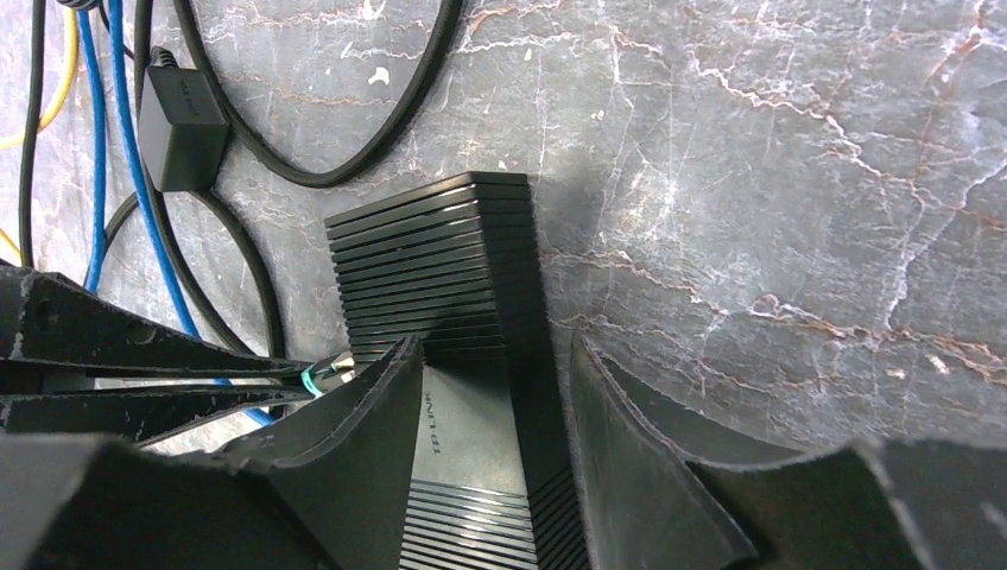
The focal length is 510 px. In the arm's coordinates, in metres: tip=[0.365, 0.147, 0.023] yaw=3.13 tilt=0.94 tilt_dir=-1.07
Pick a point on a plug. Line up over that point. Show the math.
Plug: at (183, 127)
Where the gripper would land: (497, 345)
Gap right in the picture ≈ -0.171 m
Gap up in the picture ≈ 0.081 m
Picture right, in the arm's axes = (cos(yaw), sin(yaw)) = (cos(3.13), sin(3.13)) = (-1.000, 0.012)
Picture up, in the arm's axes = (-sin(yaw), cos(yaw)) = (-0.012, -1.000)
Move = gap right × picture right + gap up × picture up = -0.171 × (-1.000, 0.012) + 0.081 × (-0.012, -1.000) = (0.170, -0.083) m
New position = tip + move = (0.365, 0.147) + (0.170, -0.083) = (0.535, 0.064) m
Length of the move = √(0.170² + (-0.083)²) = 0.189 m
Lined up before moving (within 0.02 m)? 0.189 ≥ 0.02, so no
